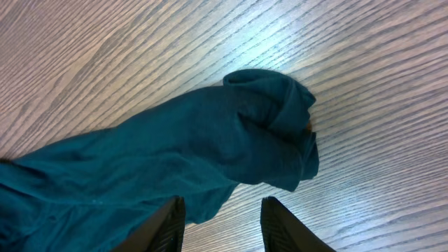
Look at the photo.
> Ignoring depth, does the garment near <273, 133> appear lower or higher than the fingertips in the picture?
higher
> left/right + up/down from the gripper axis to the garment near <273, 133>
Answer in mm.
47 millimetres right; 24 millimetres down
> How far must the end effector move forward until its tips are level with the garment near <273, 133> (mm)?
118 millimetres
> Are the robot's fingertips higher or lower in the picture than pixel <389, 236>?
higher
